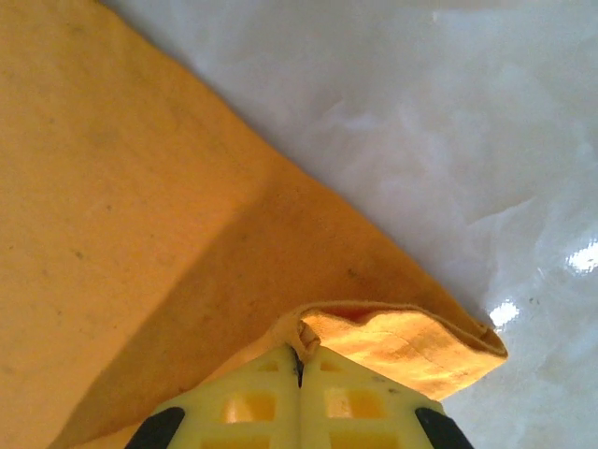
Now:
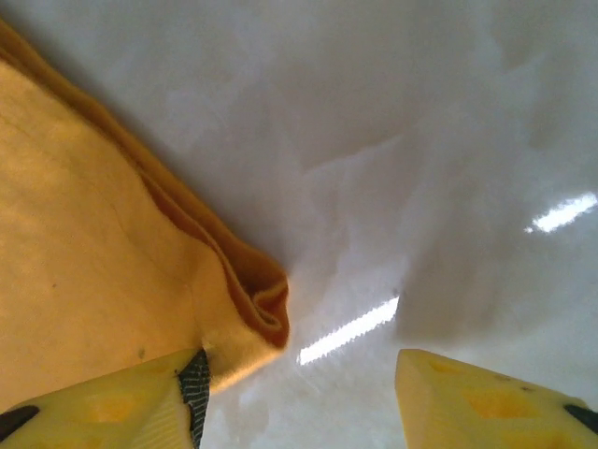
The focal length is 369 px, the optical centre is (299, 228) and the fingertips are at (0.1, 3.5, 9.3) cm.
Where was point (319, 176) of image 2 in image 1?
[478, 226]
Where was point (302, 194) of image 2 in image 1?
[466, 238]
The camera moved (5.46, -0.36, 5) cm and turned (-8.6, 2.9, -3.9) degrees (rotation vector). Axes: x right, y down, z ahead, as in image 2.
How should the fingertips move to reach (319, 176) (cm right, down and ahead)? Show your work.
In image 1: (478, 226)
Lens distortion: small
With the camera's turn undone = (478, 226) rotated by (8.6, -2.9, 3.9) degrees = (459, 182)
Parallax in x = 459 − 319 = 140 px
Pixels from centre = 459 − 299 = 160 px
Depth = (focal length × move right − pixels from centre × move ahead) / parallax = (369 × 5.46 − 160 × 5) / 140 = (2014.74 − 800) / 140 = 1214.74 / 140 = 8.7 cm
Right of the camera = (x − centre x) × depth / focal length = (319 − 299) × 8.7 / 369 = 0.5 cm
Down from the camera = (y − centre y) × depth / focal length = (176 − 228) × 8.7 / 369 = -1.2 cm
From the fingertips = (right, down, depth) − fingertips = (0.5, -1.2, 8.7) − (0.1, 3.5, 9.3) = (0.4, -4.7, -0.6) cm
If I closed now, would that point be between the fingertips? no
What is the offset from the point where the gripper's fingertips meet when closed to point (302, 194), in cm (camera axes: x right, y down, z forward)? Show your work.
In image 1: (466, 238)
Lens distortion: small
With the camera's turn undone = (466, 238) rotated by (8.6, -2.9, 3.9) degrees = (446, 193)
Parallax in x = 446 − 302 = 144 px
Pixels from centre = 446 − 299 = 147 px
Depth = (focal length × move right − pixels from centre × move ahead) / parallax = (369 × 5.46 − 147 × 5) / 144 = (2014.74 − 735) / 144 = 1279.74 / 144 = 8.9 cm
Right of the camera = (x − centre x) × depth / focal length = (302 − 299) × 8.9 / 369 = 0.1 cm
Down from the camera = (y − centre y) × depth / focal length = (194 − 228) × 8.9 / 369 = -0.8 cm
From the fingertips = (right, down, depth) − fingertips = (0.1, -0.8, 8.9) − (0.1, 3.5, 9.3) = (0.0, -4.3, -0.4) cm
If I closed now, would that point be between the fingertips? no
